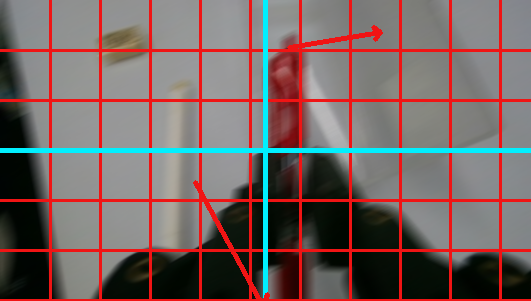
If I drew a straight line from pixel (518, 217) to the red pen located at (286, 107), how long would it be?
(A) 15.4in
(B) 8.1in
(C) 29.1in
B
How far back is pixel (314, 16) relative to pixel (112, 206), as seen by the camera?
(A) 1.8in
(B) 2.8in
B
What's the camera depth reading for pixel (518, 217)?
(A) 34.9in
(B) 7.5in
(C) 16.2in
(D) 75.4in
B
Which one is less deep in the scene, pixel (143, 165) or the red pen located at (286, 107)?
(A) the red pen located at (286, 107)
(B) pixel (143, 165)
A
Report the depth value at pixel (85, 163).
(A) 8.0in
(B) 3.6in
A
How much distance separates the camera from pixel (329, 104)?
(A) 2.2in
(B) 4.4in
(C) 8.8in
C
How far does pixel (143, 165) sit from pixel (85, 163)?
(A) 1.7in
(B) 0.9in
A
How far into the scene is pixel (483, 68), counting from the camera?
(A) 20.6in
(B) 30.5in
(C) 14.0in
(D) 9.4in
D
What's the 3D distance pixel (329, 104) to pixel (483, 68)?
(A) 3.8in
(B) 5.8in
B
